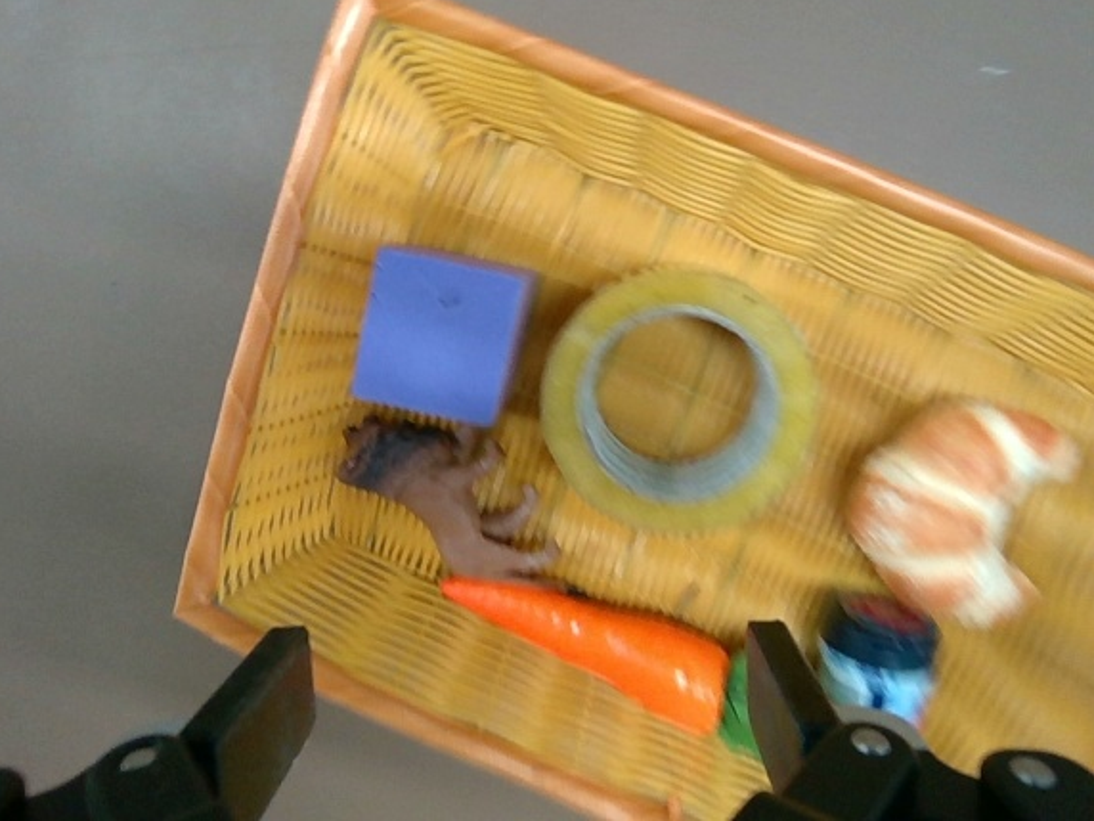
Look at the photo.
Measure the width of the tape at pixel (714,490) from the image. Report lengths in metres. 0.110
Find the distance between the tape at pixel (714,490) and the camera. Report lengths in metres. 0.312
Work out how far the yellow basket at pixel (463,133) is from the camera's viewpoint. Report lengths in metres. 0.330
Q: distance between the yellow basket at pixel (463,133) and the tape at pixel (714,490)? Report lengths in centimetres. 19.1
